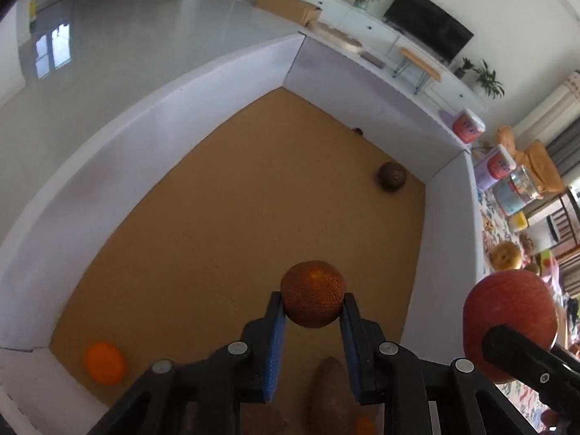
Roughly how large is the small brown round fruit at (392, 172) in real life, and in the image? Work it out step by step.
Actual size ≈ 4.0 cm
Edge pixels: (392, 161), (392, 191)
Size in the image = 191 - 161 = 30 px
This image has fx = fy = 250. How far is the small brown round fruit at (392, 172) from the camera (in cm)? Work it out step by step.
Distance from the camera = focal length × actual size / size in the image = 250 × 4.0 / 30 = 33.3 cm
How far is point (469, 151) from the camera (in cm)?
31.3
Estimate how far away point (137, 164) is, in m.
0.156
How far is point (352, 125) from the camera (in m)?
0.355
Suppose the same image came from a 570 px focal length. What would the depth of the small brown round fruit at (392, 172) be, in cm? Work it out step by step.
Distance from the camera = focal length × actual size / size in the image = 570 × 4.0 / 30 = 76.0 cm
